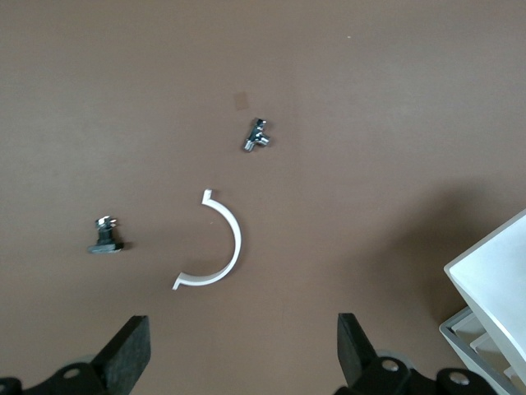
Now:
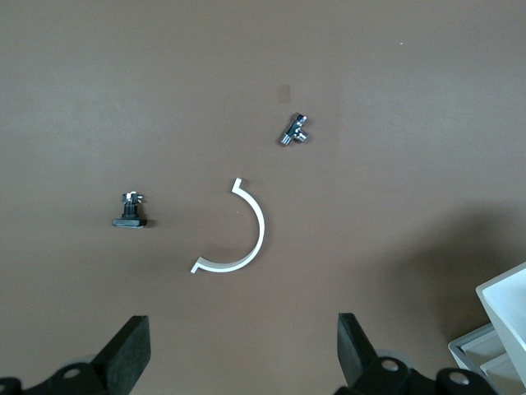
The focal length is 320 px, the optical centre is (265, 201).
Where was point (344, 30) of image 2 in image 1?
[291, 31]
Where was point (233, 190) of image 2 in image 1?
[204, 202]
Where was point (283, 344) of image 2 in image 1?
[276, 349]
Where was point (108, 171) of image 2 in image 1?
[78, 199]
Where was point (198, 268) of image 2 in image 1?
[180, 284]
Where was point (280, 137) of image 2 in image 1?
[243, 144]
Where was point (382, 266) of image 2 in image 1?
[362, 257]
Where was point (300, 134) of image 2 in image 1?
[262, 138]
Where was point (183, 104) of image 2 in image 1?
[143, 123]
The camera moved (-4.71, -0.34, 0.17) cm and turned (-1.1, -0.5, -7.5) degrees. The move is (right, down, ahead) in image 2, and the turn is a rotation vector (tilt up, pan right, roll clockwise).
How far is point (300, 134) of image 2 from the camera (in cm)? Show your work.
Same point in image 1: (262, 138)
Lens distortion: small
With the camera's turn undone = (262, 138) rotated by (1.1, 0.5, 7.5) degrees = (273, 132)
Parallax in x = 273 − 300 = -27 px
Pixels from centre = 273 − 265 = 8 px
Depth = (focal length × move right − pixels from centre × move ahead) ÷ parallax = (320 × (-4.71) − 8 × 0.17) ÷ (-27) = (-1507.2 − 1.36) ÷ (-27) = -1508.56 ÷ (-27) = 55.9 cm
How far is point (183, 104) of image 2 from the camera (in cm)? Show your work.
Same point in image 1: (143, 123)
Lens distortion: small
With the camera's turn undone = (143, 123) rotated by (1.1, 0.5, 7.5) degrees = (157, 102)
Parallax in x = 157 − 183 = -26 px
Pixels from centre = 157 − 265 = -108 px
Depth = (focal length × move right − pixels from centre × move ahead) ÷ parallax = (320 × (-4.71) − (-108) × 0.17) ÷ (-26) = (-1507.2 − (-18.36)) ÷ (-26) = -1488.84 ÷ (-26) = 57.3 cm
